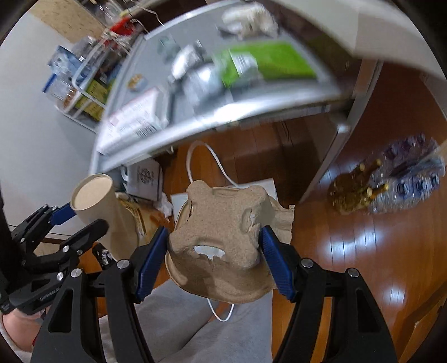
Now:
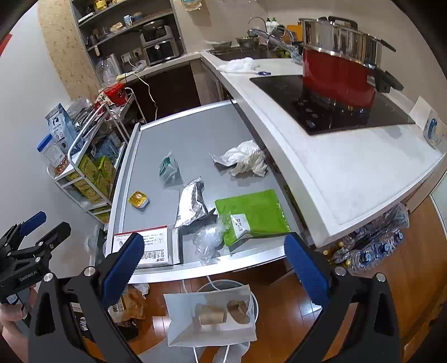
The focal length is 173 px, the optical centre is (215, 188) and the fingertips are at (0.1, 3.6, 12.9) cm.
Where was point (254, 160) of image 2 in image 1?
[261, 18]
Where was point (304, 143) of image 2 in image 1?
out of view
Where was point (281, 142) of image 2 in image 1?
out of view
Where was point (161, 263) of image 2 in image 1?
[146, 127]
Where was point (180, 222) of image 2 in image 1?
[172, 77]
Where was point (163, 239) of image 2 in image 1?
[150, 99]
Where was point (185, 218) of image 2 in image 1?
[178, 72]
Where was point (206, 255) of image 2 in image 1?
[202, 106]
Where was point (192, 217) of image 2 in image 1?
[185, 69]
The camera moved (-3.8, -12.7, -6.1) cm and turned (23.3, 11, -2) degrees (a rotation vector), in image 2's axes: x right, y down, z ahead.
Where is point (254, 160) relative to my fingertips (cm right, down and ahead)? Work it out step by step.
In image 1: (261, 18)
Lens distortion: too large to triangulate
Estimated depth ≈ 33.2 cm
Right of the camera ≈ 7.8 cm
Down from the camera ≈ -5.4 cm
Offset = (right, down, depth) - fingertips = (7.8, -5.4, 33.2) - (0.1, 3.6, 12.9) = (7.7, -9.0, 20.3) cm
Between the fingers? no
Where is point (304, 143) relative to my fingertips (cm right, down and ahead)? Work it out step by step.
In image 1: out of view, so can't triangulate
Estimated depth ≈ 22.2 cm
Right of the camera ≈ 13.0 cm
Down from the camera ≈ -6.6 cm
Offset = (right, down, depth) - fingertips = (13.0, -6.6, 22.2) - (0.1, 3.6, 12.9) = (12.9, -10.2, 9.3) cm
Between the fingers? no
